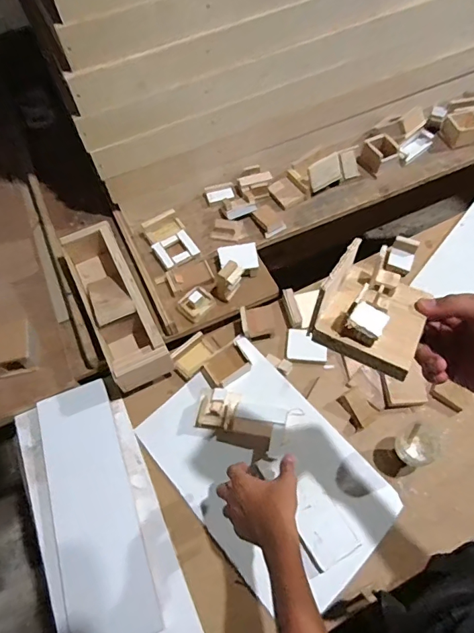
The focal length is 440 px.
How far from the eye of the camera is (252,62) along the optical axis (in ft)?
2.847

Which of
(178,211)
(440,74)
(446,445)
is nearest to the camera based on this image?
(446,445)

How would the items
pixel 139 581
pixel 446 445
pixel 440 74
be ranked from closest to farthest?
pixel 139 581
pixel 446 445
pixel 440 74

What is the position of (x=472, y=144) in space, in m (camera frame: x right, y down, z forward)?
(0.569, -0.414, 1.067)

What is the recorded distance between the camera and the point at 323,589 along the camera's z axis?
64.8 centimetres

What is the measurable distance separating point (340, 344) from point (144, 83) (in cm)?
68.8

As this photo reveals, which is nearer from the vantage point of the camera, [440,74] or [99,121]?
[99,121]

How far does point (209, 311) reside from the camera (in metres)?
0.886

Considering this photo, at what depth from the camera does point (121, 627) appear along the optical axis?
64.3 cm

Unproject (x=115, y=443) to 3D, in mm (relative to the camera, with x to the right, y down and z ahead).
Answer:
(-215, 223, 780)

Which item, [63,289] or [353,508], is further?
[63,289]

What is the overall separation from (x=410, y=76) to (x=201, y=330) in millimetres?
811

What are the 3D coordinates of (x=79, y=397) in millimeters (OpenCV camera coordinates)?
(-291, 149, 816)

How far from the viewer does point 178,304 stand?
0.882 m

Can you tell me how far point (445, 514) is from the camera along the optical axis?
2.320 feet

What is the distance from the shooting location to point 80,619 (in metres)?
0.649

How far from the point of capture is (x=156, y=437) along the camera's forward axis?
2.581ft

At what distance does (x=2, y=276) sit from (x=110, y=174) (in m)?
0.329

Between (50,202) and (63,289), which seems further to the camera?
(50,202)

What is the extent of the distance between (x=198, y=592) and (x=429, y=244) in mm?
800

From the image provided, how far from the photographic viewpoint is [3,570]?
1.331m

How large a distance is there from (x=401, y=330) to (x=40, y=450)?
676 mm

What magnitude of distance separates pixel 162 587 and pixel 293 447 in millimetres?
291
